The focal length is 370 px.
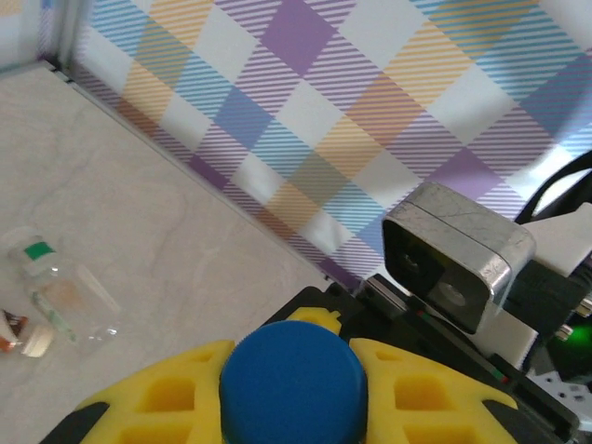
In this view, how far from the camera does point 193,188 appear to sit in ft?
2.16

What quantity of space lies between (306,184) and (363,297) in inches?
20.86

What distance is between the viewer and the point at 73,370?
404mm

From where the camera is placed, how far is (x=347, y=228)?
0.73m

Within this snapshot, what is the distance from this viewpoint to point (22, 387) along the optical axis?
37.1cm

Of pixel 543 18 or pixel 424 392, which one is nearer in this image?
pixel 424 392

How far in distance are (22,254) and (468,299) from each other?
466 mm

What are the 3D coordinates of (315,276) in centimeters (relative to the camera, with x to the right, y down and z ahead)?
(3.7, 10.7, 71.4)

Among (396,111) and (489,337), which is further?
(396,111)

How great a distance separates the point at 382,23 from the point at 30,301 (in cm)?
57.2

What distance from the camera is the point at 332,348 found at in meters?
0.08

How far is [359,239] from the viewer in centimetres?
73.8

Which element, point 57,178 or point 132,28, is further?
point 132,28

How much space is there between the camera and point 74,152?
559 millimetres

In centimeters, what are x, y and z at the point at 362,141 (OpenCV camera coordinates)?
(11.2, -13.6, 61.5)

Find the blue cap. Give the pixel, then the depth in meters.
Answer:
(294, 384), 0.073 meters

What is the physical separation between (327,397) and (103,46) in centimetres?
76.1

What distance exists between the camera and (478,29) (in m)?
0.48
